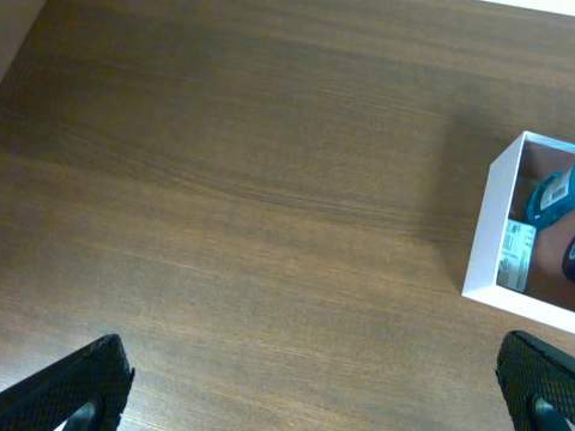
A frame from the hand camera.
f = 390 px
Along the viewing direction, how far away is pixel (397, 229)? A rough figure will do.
50 cm.

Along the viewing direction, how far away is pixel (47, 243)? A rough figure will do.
53 cm.

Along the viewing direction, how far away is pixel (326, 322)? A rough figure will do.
47 cm.

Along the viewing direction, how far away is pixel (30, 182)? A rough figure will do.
56 cm.

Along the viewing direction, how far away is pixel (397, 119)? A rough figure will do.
55 cm.

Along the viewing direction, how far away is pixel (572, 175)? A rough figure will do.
39 cm.

